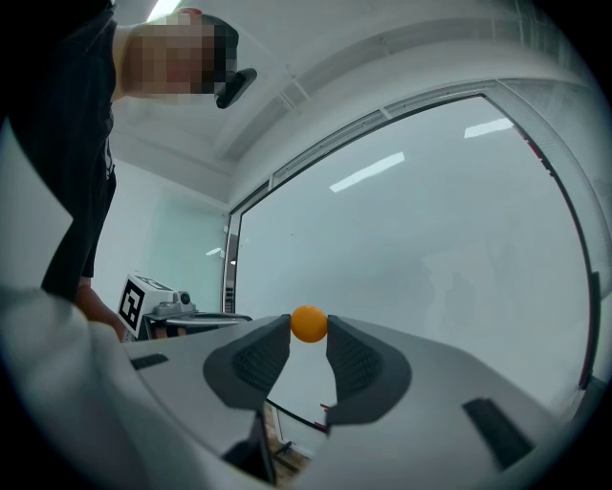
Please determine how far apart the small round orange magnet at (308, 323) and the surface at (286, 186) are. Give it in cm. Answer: 58.8 cm
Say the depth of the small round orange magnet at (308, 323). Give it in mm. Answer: 103 mm
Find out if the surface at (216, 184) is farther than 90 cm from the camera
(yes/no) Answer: Yes
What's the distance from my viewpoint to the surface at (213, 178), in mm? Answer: 1947 mm
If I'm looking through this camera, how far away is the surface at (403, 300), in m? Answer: 0.258 m
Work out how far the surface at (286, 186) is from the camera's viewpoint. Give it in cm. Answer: 59.1 cm
